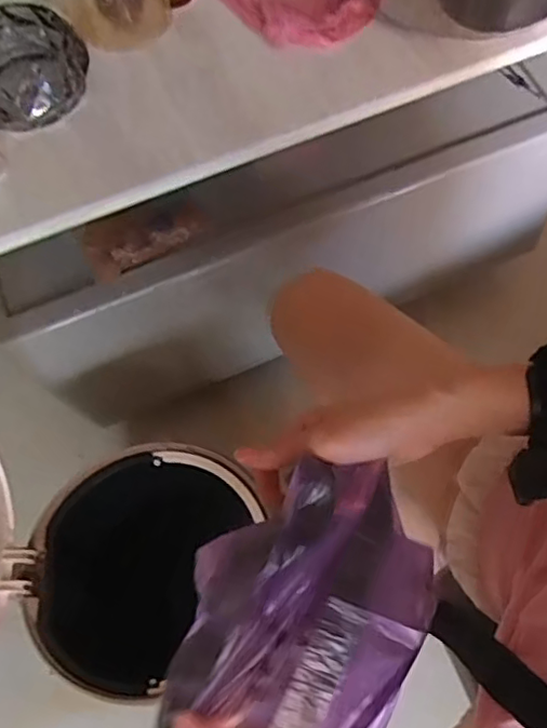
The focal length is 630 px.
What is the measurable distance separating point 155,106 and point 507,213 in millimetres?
473

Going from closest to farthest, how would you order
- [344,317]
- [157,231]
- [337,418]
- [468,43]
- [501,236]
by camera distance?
[337,418], [344,317], [468,43], [157,231], [501,236]

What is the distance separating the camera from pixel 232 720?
0.33 meters

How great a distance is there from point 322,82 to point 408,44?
9.3 cm

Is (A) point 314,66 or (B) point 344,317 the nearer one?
(B) point 344,317

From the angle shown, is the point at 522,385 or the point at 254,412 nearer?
the point at 522,385

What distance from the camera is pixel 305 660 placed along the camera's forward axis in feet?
1.12

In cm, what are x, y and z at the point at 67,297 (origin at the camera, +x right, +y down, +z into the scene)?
(-21.8, -6.6, 74.1)

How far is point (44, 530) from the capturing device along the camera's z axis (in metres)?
0.63

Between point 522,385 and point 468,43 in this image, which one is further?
point 468,43

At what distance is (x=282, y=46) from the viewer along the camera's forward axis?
25.91 inches

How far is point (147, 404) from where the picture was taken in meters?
0.91

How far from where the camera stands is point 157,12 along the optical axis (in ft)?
2.34

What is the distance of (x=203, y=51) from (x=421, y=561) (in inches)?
21.59

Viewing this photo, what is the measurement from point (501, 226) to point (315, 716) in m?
0.73

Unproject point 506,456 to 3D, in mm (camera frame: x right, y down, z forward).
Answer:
(179, 72, 458)

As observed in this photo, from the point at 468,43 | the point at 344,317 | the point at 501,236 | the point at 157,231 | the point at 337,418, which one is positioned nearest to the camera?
the point at 337,418

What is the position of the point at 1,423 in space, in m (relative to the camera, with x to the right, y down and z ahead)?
(-0.398, 0.098, 1.009)

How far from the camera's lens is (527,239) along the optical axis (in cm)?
92.0

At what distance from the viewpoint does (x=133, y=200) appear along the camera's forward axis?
0.60 metres

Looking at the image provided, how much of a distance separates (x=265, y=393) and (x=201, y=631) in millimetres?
634

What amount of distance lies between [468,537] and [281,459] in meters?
0.18

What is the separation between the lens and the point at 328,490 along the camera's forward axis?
372 millimetres
